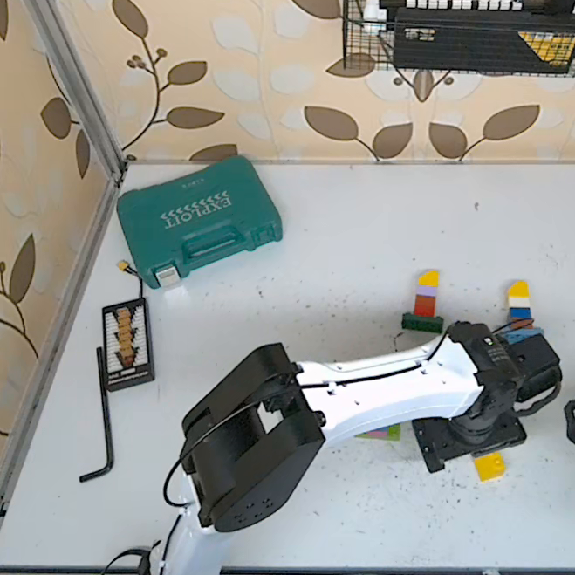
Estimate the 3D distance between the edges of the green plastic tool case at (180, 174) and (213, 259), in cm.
17.3
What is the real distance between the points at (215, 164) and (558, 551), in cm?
83.2
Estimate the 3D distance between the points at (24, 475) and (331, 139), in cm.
72.8
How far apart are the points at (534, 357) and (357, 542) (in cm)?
35.5
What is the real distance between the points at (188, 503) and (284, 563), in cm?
32.3
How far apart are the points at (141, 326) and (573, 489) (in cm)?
66.9
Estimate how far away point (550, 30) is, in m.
0.839
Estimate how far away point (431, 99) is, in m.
1.148
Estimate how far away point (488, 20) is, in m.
0.843
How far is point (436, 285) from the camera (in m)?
1.066
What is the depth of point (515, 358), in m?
0.680
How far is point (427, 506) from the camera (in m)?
0.841
